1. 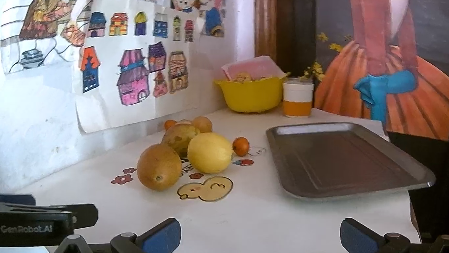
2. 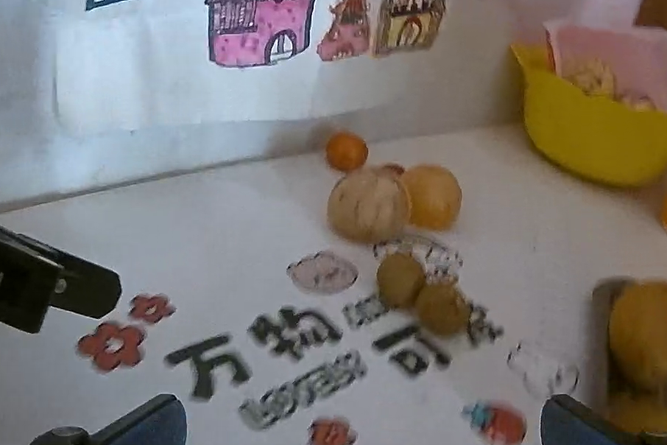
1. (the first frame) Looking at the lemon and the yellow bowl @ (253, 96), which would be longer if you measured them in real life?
yellow bowl
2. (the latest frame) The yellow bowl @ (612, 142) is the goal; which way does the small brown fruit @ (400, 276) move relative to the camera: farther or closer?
farther
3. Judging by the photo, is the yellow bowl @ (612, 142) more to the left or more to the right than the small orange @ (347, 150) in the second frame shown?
right
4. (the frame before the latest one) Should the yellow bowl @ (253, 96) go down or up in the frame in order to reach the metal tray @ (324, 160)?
down
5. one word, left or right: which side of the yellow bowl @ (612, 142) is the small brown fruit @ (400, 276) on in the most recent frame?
left
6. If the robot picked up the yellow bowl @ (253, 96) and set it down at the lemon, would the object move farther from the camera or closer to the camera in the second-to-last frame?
closer
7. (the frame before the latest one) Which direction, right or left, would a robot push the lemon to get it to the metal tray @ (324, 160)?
right
